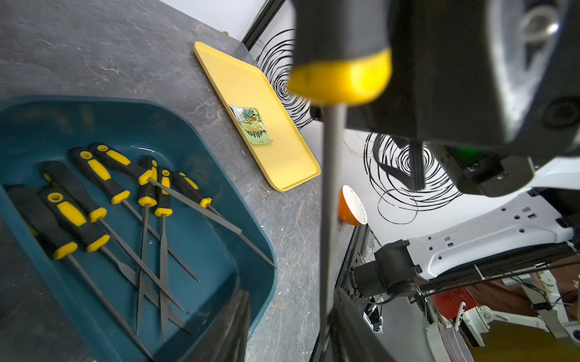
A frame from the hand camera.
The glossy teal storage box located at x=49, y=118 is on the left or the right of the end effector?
left

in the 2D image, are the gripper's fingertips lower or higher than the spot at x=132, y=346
higher

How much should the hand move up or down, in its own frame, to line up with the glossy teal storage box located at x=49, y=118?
up 56 millimetres

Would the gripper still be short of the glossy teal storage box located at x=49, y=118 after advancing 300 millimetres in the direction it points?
nope

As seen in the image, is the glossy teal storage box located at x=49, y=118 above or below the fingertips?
above

